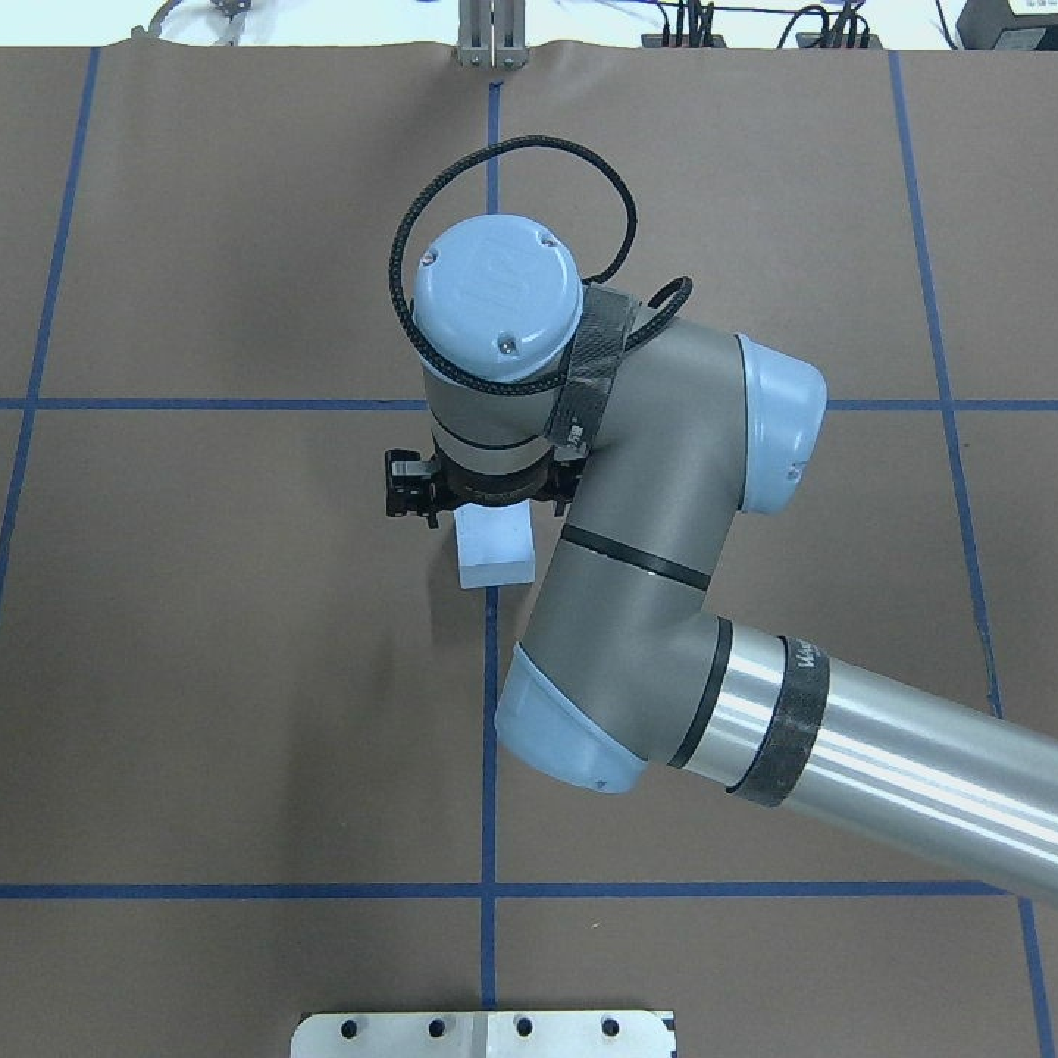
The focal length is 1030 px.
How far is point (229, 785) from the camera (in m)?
0.788
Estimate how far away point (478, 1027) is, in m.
0.699
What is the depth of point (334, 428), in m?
0.893
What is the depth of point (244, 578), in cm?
84.5
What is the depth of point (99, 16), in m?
1.193
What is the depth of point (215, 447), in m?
0.886
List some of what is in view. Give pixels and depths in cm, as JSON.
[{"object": "aluminium frame post", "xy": [491, 33], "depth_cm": 99.2}]
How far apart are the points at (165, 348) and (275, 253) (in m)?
0.134
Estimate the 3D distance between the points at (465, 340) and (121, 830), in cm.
52.4
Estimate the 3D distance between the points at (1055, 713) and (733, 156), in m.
0.580
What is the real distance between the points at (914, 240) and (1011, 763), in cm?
65.4
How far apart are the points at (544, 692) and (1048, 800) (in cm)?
22.8
